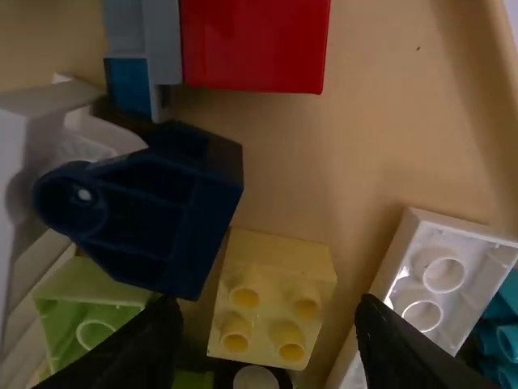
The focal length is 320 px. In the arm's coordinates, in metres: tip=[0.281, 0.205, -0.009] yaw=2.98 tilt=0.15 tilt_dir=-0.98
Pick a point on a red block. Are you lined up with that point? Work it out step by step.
Red block: pixel (255, 41)
Spot straight below the gripper: (267, 312)
Error right in the image: about -0.002 m
Error up in the image: about 0.072 m
Image right, in the arm's axes = (cos(yaw), sin(yaw)) = (cos(2.98), sin(2.98)) = (-0.987, 0.161)
Image up, in the arm's axes = (-sin(yaw), cos(yaw)) = (-0.161, -0.987)
Move = error right * image right + error up * image up = -0.002 * (-0.987, 0.161) + 0.072 * (-0.161, -0.987) = (-0.010, -0.071) m
Target = tip + move = (0.281, 0.205) + (-0.010, -0.071) = (0.271, 0.134) m
Length of the move = sqrt((-0.010)^2 + (-0.071)^2) = 0.072 m
Lined up (within 0.02 m)? 0.072 >= 0.02, so no
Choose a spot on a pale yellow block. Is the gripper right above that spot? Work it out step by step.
Pale yellow block: pixel (271, 301)
Spot straight below the gripper: (267, 312)
Error right in the image: about 0.001 m
Error up in the image: about 0.005 m
Image right, in the arm's axes = (cos(yaw), sin(yaw)) = (cos(2.98), sin(2.98)) = (-0.987, 0.161)
Image up, in the arm's axes = (-sin(yaw), cos(yaw)) = (-0.161, -0.987)
Move = error right * image right + error up * image up = 0.001 * (-0.987, 0.161) + 0.005 * (-0.161, -0.987) = (-0.002, -0.005) m
Target = tip + move = (0.281, 0.205) + (-0.002, -0.005) = (0.279, 0.200) m
Length of the move = sqrt((-0.002)^2 + (-0.005)^2) = 0.005 m
Lined up (within 0.02 m)? 0.005 < 0.02, so yes
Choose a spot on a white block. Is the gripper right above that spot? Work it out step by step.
White block: pixel (429, 284)
Spot straight below the gripper: (267, 312)
Error right in the image: about 0.050 m
Error up in the image: about 0.005 m
Image right, in the arm's axes = (cos(yaw), sin(yaw)) = (cos(2.98), sin(2.98)) = (-0.987, 0.161)
Image up, in the arm's axes = (-sin(yaw), cos(yaw)) = (-0.161, -0.987)
Move = error right * image right + error up * image up = 0.050 * (-0.987, 0.161) + 0.005 * (-0.161, -0.987) = (-0.050, 0.003) m
Target = tip + move = (0.281, 0.205) + (-0.050, 0.003) = (0.231, 0.208) m
Length of the move = sqrt((-0.050)^2 + 0.003^2) = 0.050 m
Lined up (within 0.02 m)? 0.050 >= 0.02, so no
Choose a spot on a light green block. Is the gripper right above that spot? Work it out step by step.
Light green block: pixel (90, 311)
Spot straight below the gripper: (267, 312)
Error right in the image: about -0.047 m
Error up in the image: about 0.005 m
Image right, in the arm's axes = (cos(yaw), sin(yaw)) = (cos(2.98), sin(2.98)) = (-0.987, 0.161)
Image up, in the arm's axes = (-sin(yaw), cos(yaw)) = (-0.161, -0.987)
Move = error right * image right + error up * image up = -0.047 * (-0.987, 0.161) + 0.005 * (-0.161, -0.987) = (0.046, -0.013) m
Target = tip + move = (0.281, 0.205) + (0.046, -0.013) = (0.327, 0.192) m
Length of the move = sqrt(0.046^2 + (-0.013)^2) = 0.048 m
Lined up (within 0.02 m)? 0.048 >= 0.02, so no
